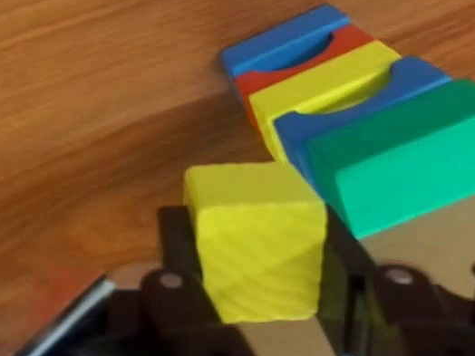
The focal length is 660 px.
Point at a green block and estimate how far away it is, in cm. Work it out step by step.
Position in the image: (425, 152)
Opposite edges: (397, 104), (437, 207)
Size in pixels = √((437 - 397)² + (207 - 104)²) = 110 px
True size ≈ 3.8 cm
Depth = focal length · true size / size in pixels = 660 · 3.8 / 110 = 22.8 cm
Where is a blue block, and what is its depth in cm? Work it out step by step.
Position in the image: (292, 42)
Opposite edges: (227, 72), (347, 17)
Size in pixels = √((347 - 227)² + (72 - 17)²) = 132 px
True size ≈ 6.2 cm
Depth = focal length · true size / size in pixels = 660 · 6.2 / 132 = 31.0 cm
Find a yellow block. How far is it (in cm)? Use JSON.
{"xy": [256, 206], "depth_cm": 15.3}
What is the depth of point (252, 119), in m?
0.30
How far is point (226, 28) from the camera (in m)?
0.34
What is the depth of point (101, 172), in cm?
37.0
